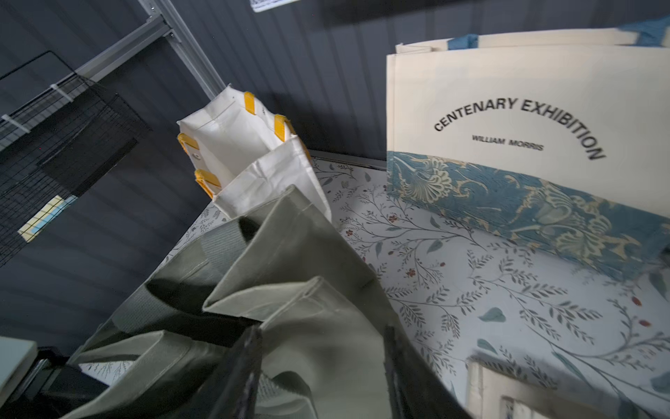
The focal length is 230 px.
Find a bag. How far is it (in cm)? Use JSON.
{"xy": [515, 152], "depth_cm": 32.4}
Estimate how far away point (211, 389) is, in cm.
6.3
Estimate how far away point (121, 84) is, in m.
0.550
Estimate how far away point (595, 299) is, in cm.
29.9
